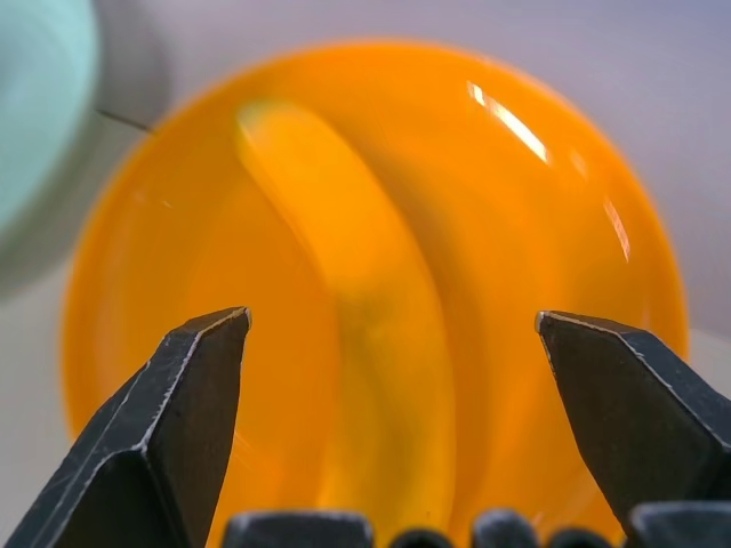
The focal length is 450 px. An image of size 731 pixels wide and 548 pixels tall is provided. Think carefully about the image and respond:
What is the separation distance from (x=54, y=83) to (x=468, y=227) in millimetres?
187

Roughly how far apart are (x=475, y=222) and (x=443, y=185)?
20 mm

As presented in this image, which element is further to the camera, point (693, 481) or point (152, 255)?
point (152, 255)

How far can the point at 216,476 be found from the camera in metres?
0.075

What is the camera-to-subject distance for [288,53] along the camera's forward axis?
0.675ft

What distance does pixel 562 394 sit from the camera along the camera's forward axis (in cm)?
9.5

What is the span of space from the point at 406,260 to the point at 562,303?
0.209ft

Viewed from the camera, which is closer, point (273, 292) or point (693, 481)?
point (693, 481)

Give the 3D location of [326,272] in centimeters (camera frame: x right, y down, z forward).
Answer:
(-1.1, -0.1, 14.6)

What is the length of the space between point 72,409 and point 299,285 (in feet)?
0.272

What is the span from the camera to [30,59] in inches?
7.83

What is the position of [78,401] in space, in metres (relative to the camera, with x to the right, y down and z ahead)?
(-0.090, 0.041, 0.143)

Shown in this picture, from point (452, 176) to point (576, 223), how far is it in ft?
0.164

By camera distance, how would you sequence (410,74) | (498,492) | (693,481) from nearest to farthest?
(693,481)
(498,492)
(410,74)

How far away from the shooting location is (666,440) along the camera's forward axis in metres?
0.065

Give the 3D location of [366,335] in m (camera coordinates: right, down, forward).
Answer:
(0.002, 0.018, 0.137)

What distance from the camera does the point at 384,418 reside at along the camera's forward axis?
0.418ft

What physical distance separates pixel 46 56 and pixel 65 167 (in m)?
0.064

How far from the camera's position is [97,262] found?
153 mm

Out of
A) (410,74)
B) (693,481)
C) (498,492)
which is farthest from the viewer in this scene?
(410,74)

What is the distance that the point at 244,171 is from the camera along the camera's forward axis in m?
0.177

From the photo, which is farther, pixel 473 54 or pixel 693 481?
pixel 473 54

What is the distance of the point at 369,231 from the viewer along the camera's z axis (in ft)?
0.476
